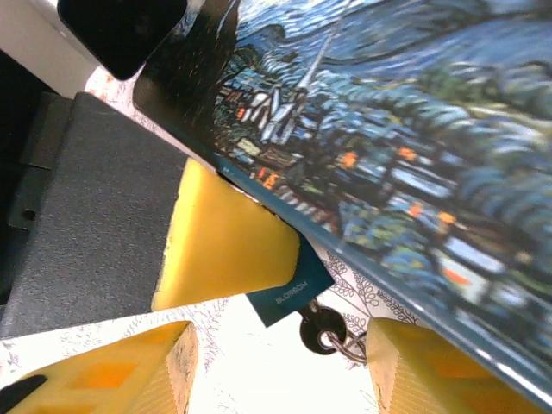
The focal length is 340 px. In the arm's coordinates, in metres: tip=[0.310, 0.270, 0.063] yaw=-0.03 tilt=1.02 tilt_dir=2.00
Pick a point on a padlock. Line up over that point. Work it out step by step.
Padlock: at (311, 334)
Where the gripper would land: (356, 340)
Offset right in the picture ~ -0.019 m
Offset up in the picture ~ 0.003 m
Picture right, in the arm's axes = (cos(yaw), sin(yaw)) = (cos(-0.03), sin(-0.03)) = (1.000, -0.030)
Picture up, in the arm's axes = (-sin(yaw), cos(yaw)) = (0.030, 1.000)
Move = offset right * picture right + offset up * picture up = -0.019 * (1.000, -0.030) + 0.003 * (0.030, 1.000) = (-0.019, 0.004) m
Goal = tip + move = (0.310, 0.270) + (-0.019, 0.004) = (0.291, 0.274) m
Distance to move = sqrt((-0.019)**2 + 0.004**2) = 0.019 m
Lined up to begin with (within 0.02 m)? 0.019 < 0.02, so yes
